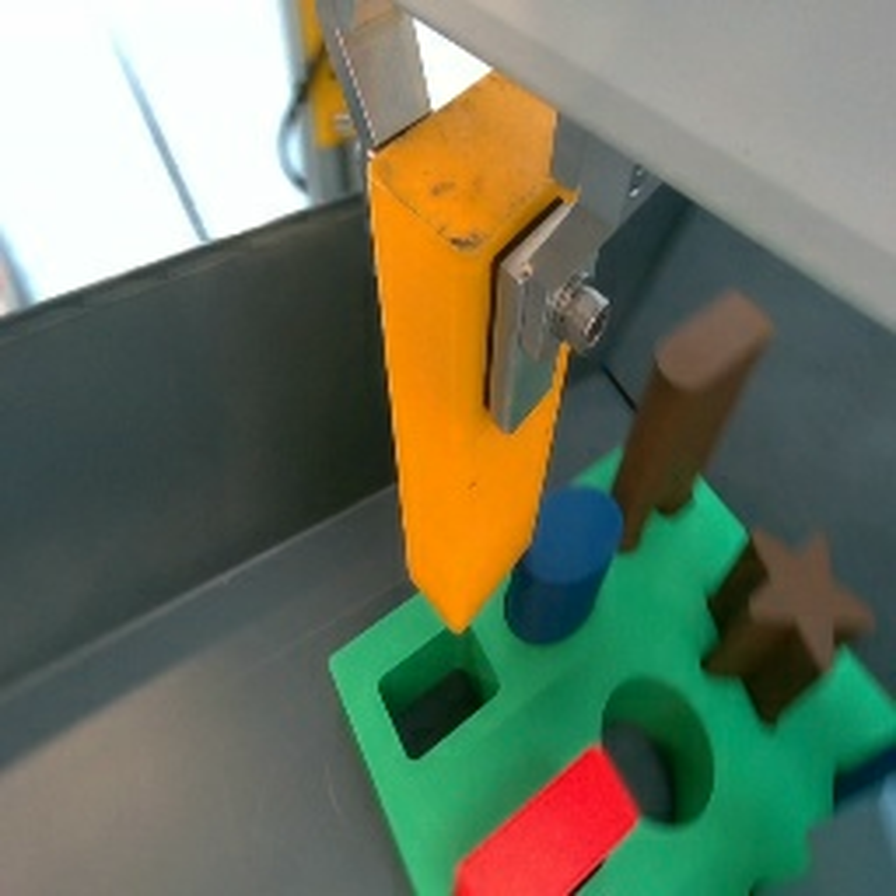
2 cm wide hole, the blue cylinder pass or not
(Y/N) N
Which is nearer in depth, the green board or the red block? the red block
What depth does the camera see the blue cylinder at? 24.0 cm
